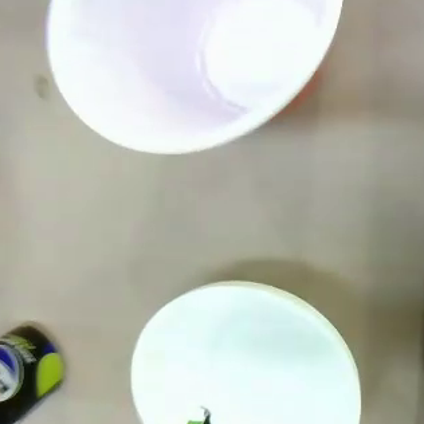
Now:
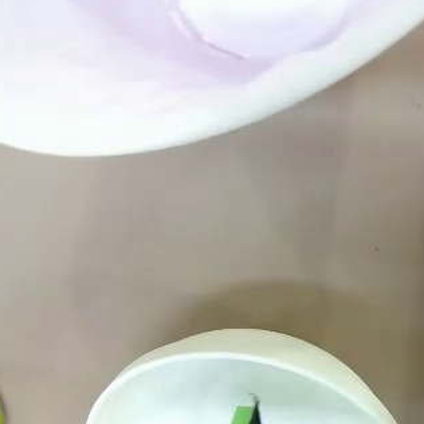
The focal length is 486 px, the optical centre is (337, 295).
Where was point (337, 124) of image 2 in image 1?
[309, 151]
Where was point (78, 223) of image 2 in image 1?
[136, 219]
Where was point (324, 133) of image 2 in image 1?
[300, 158]
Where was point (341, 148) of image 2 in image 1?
[312, 167]
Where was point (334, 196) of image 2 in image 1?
[308, 199]
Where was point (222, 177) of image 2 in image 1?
[235, 188]
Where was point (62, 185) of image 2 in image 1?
[126, 193]
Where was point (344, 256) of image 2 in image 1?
[316, 240]
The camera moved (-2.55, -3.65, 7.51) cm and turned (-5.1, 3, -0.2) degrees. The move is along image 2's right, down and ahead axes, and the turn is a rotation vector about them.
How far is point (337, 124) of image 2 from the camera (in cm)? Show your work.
Same point in image 1: (309, 151)
Lens distortion: too large to triangulate
Estimated depth ≈ 14.8 cm
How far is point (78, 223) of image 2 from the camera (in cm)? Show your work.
Same point in image 1: (136, 219)
Lens distortion: too large to triangulate
Estimated depth ≈ 16.3 cm
